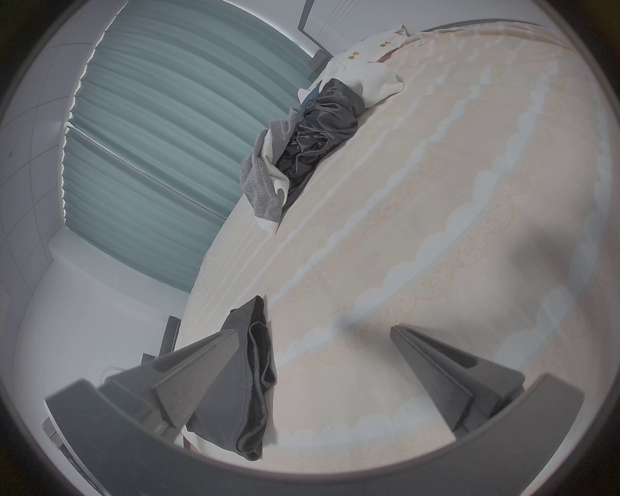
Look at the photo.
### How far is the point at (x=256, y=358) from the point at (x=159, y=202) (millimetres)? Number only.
2076

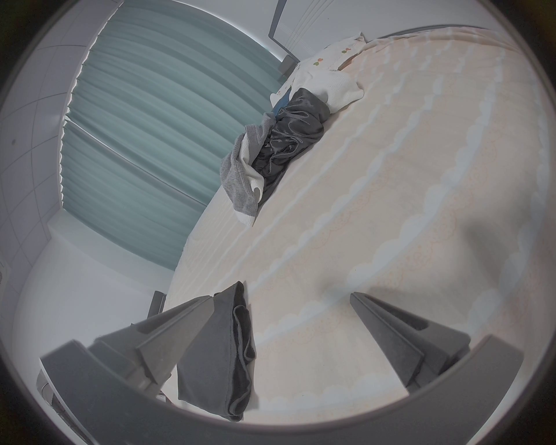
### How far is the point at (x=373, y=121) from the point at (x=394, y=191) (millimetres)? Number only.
137

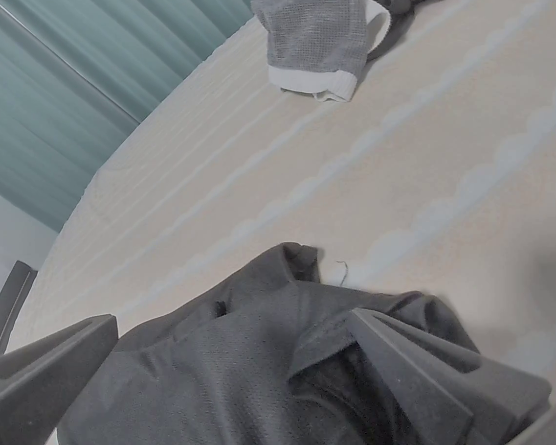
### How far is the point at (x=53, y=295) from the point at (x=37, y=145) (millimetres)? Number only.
1666

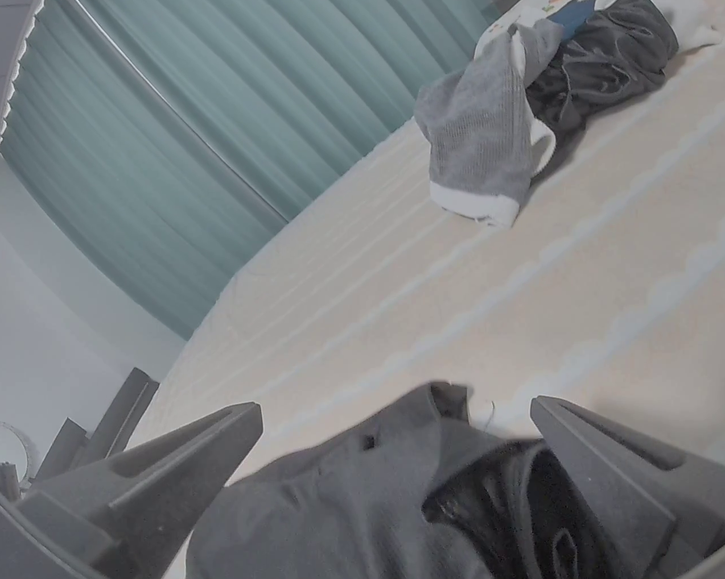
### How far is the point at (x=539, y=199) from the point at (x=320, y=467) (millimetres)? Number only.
270

